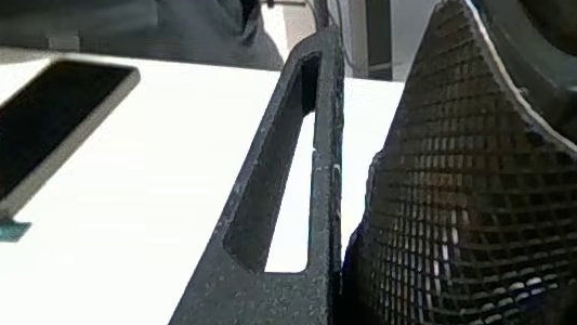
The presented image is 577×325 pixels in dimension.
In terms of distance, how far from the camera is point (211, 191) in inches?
17.10

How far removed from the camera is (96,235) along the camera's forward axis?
1.353ft

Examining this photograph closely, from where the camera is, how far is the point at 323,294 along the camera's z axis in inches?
3.09

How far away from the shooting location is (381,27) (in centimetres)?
125.8

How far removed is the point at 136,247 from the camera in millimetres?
401

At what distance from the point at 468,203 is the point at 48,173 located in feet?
1.41

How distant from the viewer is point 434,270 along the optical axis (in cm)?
6.6

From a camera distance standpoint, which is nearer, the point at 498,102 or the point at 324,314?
the point at 498,102

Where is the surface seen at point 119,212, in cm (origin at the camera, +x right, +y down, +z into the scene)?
(-9.6, 2.8, 42.5)

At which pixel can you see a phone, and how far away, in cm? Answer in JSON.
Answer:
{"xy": [24, 135], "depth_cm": 47.9}

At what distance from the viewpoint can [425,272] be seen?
67 millimetres

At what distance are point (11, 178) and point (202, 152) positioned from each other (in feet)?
0.38

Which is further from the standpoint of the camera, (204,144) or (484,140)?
(204,144)

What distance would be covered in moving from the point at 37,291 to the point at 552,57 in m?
0.37

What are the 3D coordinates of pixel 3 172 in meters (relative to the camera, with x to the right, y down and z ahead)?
(-0.172, 0.005, 0.449)

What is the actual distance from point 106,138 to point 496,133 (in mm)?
452

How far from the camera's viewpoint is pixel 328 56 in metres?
0.12

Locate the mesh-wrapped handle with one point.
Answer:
(483, 200)
